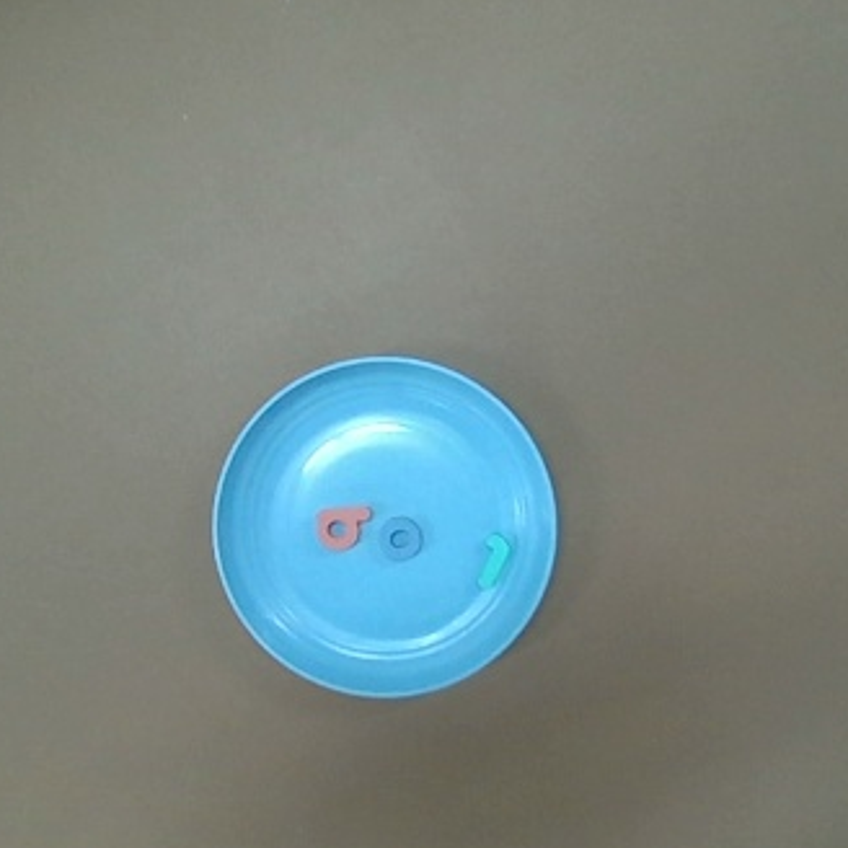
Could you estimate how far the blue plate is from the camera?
59.1 cm.
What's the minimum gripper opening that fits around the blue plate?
19.7 cm.
